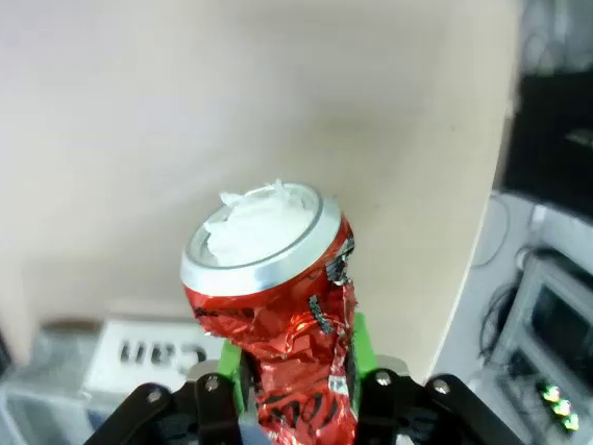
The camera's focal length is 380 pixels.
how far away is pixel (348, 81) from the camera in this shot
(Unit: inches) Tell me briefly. Roughly 9.5 inches from the viewpoint.
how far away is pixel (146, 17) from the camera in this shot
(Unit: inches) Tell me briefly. Roughly 8.4 inches from the viewpoint.
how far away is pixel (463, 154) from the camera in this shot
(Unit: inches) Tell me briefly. Roughly 10.5 inches from the viewpoint.
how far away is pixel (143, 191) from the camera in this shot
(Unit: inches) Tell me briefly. Roughly 10.1 inches from the viewpoint.
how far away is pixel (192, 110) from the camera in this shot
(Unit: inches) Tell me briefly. Roughly 9.4 inches from the viewpoint.
